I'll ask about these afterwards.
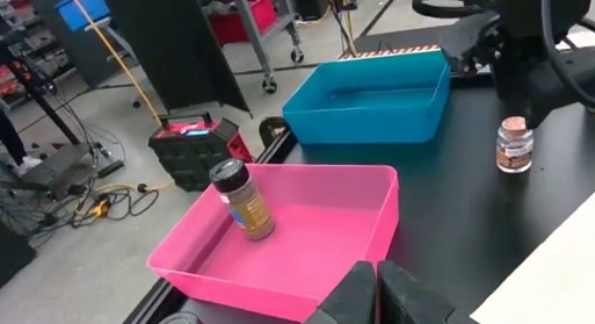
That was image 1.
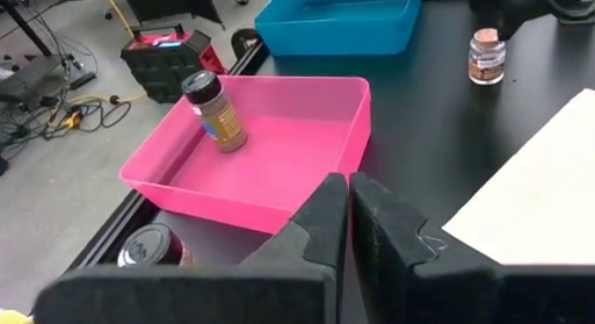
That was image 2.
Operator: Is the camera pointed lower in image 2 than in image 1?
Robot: yes
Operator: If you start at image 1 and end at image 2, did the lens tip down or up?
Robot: down
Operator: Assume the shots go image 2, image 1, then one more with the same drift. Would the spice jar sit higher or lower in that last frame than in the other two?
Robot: lower
